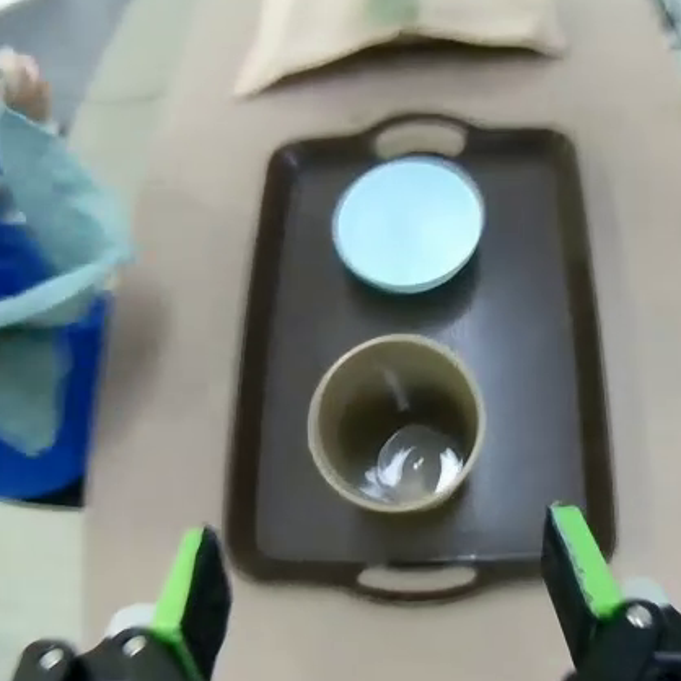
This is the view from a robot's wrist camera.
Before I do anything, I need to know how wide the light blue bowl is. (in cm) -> Around 11.8cm, I'd say.
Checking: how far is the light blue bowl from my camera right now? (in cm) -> Somewhere near 45.5cm.
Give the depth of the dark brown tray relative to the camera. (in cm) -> The depth is 48.1cm.
